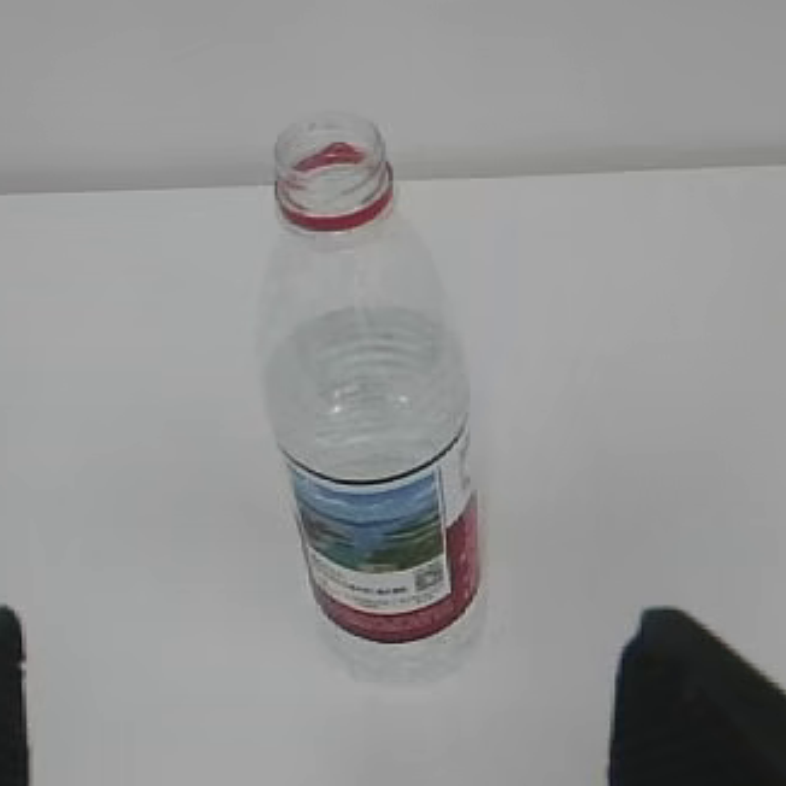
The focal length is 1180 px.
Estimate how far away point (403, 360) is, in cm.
33.9
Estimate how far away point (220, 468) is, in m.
0.523
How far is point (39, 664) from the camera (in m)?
0.466
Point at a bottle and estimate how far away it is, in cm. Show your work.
Location: (367, 391)
Edges: (270, 415), (465, 383)
Span in the image = √((465 - 270)² + (415 - 383)²) = 198 px
True span ≈ 5.9 cm
Depth = focal length × true span / span in the image = 1180 × 5.9 / 198 = 35.2 cm
